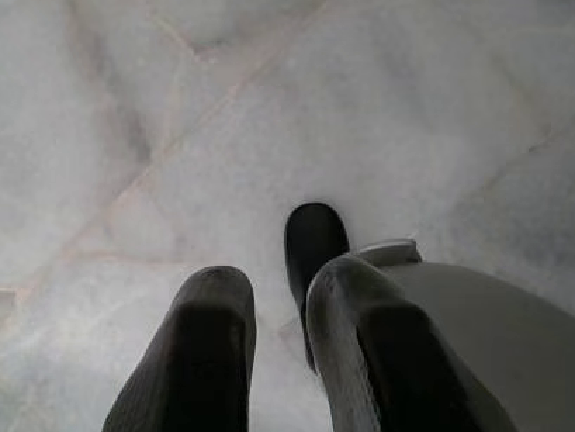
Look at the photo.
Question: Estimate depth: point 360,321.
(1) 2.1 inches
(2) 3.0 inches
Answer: (2) 3.0 inches

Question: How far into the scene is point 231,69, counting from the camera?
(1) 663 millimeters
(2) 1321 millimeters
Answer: (1) 663 millimeters

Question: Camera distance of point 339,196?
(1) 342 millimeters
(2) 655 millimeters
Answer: (2) 655 millimeters

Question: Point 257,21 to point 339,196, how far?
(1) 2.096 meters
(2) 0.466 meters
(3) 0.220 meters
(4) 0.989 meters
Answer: (3) 0.220 meters

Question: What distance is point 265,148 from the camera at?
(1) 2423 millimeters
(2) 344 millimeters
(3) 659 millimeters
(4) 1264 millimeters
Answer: (3) 659 millimeters

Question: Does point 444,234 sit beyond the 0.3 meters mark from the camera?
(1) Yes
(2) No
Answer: (1) Yes

